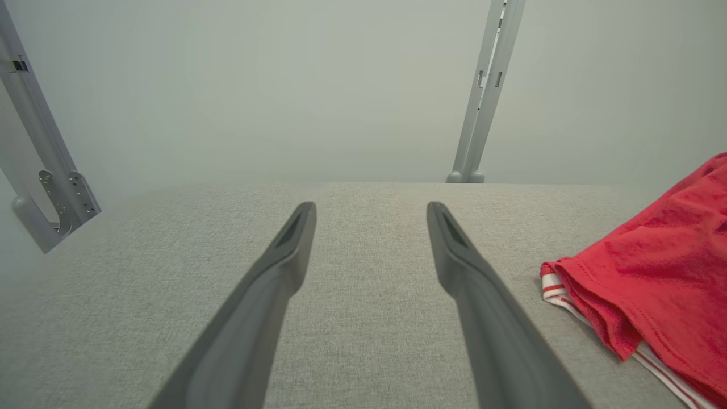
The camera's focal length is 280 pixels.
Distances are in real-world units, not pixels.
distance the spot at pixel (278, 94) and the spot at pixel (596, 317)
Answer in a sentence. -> They're about 650 mm apart.
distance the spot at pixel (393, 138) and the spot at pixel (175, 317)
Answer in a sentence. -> They're about 597 mm apart.
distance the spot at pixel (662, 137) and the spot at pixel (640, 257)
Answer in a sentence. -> They're about 878 mm apart.
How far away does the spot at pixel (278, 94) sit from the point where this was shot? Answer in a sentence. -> I'd say 628 mm.
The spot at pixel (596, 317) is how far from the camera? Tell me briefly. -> Roughly 207 mm.
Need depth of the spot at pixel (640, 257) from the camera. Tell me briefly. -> About 219 mm.
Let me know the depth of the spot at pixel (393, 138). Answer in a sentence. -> Its depth is about 709 mm.
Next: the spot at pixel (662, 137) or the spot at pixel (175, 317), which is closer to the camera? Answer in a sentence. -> Pretty sure it's the spot at pixel (175, 317).
